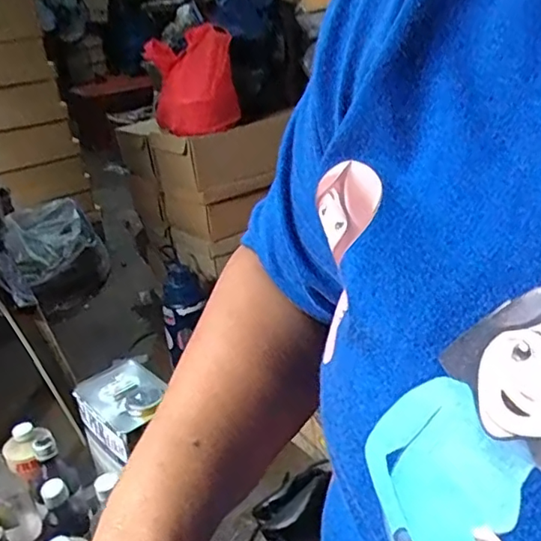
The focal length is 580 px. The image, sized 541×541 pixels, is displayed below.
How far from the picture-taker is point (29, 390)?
4.151 feet

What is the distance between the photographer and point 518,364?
148mm

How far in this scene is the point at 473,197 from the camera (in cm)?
17.9

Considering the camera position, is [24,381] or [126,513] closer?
[126,513]

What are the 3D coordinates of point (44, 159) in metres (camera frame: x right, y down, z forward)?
(-0.727, -0.356, 1.855)

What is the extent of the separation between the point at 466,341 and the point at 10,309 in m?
0.95

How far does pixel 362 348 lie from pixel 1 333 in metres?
1.32

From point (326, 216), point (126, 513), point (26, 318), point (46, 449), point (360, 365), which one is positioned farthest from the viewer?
point (26, 318)

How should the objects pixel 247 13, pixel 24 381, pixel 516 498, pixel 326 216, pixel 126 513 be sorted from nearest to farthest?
1. pixel 516 498
2. pixel 326 216
3. pixel 126 513
4. pixel 247 13
5. pixel 24 381

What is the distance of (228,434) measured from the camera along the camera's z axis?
0.28 m

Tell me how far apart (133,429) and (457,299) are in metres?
0.71

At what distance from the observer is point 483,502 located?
5.49 inches

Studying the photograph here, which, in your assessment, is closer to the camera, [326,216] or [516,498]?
[516,498]

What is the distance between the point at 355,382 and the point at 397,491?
0.118ft

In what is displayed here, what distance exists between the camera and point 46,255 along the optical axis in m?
1.50

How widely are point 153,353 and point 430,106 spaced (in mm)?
1248

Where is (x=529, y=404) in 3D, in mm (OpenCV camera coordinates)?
(64, 33, 142)

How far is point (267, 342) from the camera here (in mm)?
312

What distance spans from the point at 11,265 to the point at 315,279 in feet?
2.69

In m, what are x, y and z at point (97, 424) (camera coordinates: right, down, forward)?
(-0.252, 0.224, 0.837)

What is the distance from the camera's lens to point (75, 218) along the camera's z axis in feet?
5.21

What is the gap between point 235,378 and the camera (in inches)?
11.66

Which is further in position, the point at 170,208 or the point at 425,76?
the point at 170,208
